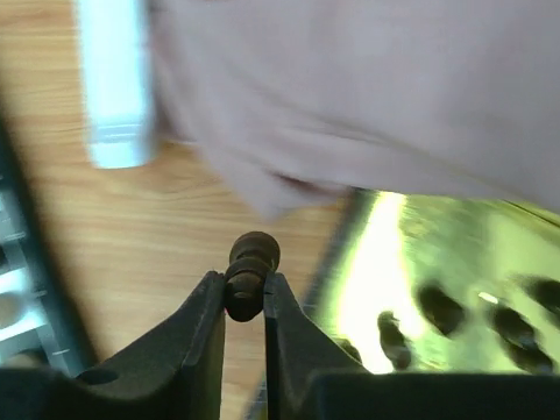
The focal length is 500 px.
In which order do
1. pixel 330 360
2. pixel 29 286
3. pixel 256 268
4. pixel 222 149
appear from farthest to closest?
pixel 29 286 → pixel 222 149 → pixel 256 268 → pixel 330 360

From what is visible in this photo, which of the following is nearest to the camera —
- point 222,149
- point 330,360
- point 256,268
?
point 330,360

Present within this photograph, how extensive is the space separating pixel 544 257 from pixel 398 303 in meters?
0.076

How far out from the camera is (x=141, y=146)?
23.6cm

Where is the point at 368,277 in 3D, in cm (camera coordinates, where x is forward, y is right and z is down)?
(26.0, 4.6, 3.5)

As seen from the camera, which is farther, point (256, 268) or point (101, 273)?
point (101, 273)

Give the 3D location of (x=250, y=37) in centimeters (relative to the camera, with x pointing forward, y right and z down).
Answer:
(18.1, -1.1, -6.2)

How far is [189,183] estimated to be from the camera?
0.263 meters

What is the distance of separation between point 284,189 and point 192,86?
0.205ft

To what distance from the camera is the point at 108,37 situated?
0.240 metres

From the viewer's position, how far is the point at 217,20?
0.617 feet

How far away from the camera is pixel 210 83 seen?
0.675 feet

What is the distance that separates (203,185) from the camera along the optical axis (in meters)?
0.263

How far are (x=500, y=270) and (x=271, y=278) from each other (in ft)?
0.548

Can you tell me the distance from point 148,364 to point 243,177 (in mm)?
163

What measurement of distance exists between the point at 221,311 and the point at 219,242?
0.151 meters

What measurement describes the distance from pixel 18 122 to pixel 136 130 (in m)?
0.081

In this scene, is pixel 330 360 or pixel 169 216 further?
pixel 169 216

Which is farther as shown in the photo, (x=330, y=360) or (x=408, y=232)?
(x=408, y=232)

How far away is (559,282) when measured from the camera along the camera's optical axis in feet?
0.820

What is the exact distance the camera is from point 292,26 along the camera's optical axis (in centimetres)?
17.2

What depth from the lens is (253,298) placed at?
5.24 inches

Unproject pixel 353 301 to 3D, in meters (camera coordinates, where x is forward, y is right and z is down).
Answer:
(0.261, 0.038, 0.048)
